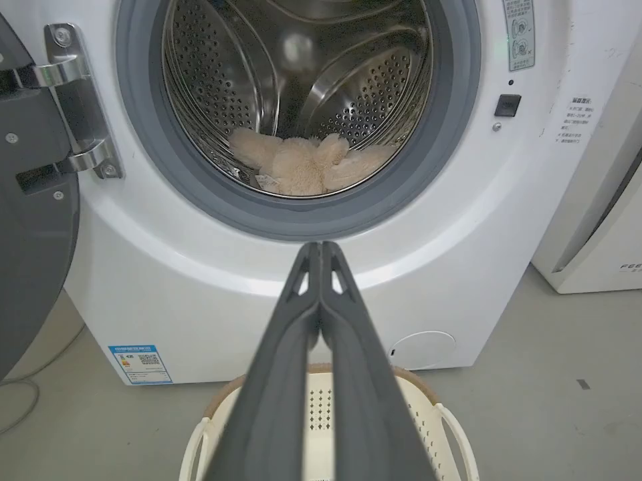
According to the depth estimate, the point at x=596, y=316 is 0.717 m from the camera.
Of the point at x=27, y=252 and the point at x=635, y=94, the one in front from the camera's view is the point at x=27, y=252.
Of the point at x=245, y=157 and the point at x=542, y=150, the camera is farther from the point at x=245, y=157.
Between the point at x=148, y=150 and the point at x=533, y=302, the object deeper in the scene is the point at x=533, y=302.
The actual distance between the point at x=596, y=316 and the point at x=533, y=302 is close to 0.138 m.
